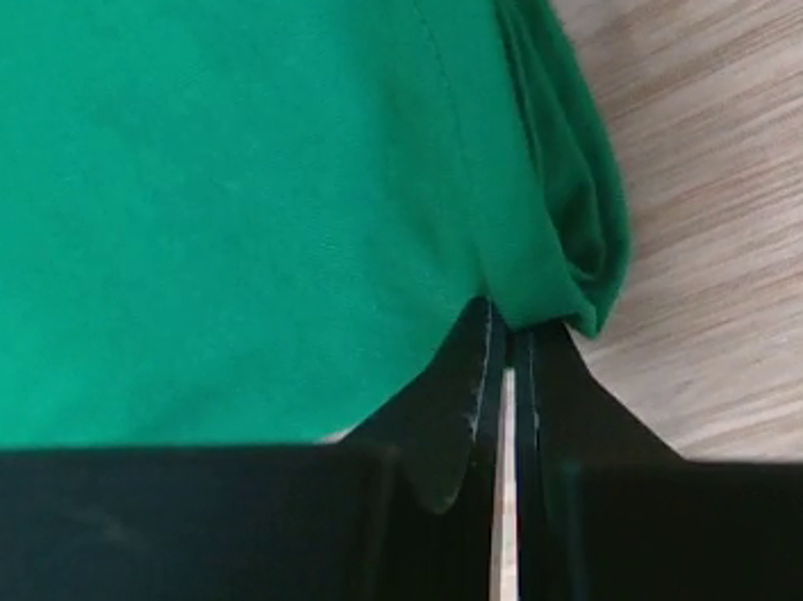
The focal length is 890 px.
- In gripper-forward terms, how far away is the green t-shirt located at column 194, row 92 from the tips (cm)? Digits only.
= 3.2
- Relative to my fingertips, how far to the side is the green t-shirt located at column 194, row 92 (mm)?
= left: 54
